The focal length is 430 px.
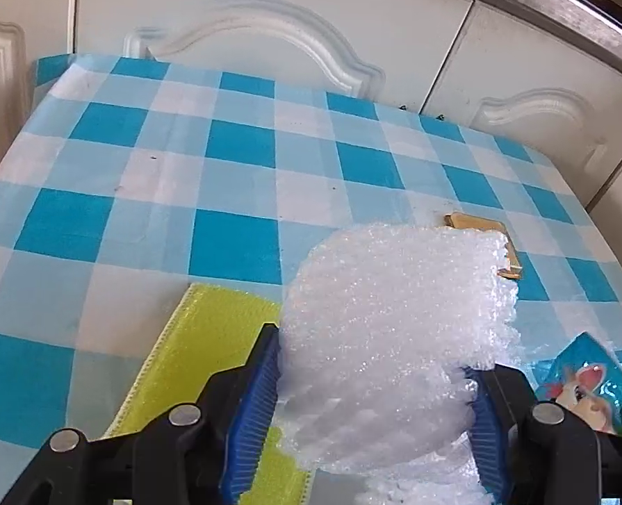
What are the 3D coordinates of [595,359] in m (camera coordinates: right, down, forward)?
(0.159, 0.065, 0.198)

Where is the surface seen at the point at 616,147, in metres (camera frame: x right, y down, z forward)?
(0.505, -0.171, 0.560)

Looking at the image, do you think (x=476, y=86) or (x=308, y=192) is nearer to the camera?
(x=308, y=192)

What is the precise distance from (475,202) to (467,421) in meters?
0.325

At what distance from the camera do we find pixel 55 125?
0.959 feet

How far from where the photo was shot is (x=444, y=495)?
5.46 inches

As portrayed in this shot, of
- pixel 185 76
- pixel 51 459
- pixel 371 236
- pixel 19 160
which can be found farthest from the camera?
pixel 185 76

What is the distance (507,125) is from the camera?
20.16 inches

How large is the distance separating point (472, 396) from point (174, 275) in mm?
189

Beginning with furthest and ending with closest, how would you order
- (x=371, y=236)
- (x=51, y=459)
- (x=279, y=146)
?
(x=279, y=146) > (x=371, y=236) > (x=51, y=459)

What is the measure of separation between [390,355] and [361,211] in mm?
228

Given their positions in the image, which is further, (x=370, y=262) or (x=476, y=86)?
(x=476, y=86)

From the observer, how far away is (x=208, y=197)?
291mm

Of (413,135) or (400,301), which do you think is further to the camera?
(413,135)

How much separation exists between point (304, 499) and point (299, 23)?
0.407m

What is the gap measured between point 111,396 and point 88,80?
11.93 inches

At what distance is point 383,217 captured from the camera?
33.0cm

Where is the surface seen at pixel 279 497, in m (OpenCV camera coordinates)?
(-0.016, 0.104, 0.160)

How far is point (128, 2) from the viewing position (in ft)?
1.122

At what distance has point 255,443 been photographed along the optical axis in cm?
8.9

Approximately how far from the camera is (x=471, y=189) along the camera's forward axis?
1.307 feet

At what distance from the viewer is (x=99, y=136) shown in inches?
11.76

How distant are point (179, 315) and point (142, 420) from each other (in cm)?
5.9
